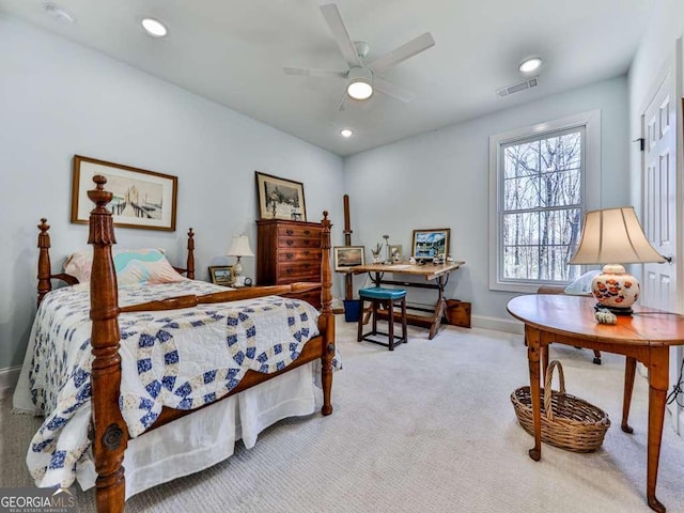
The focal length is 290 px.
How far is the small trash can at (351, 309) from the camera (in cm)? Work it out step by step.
Endpoints: (351, 299), (351, 322)
Physical span ≈ 34.0 cm
Span in the image = 322 - 299 = 23 px
Depth = focal length × physical span / span in the image = 290 × 34.0 / 23 = 428.7 cm
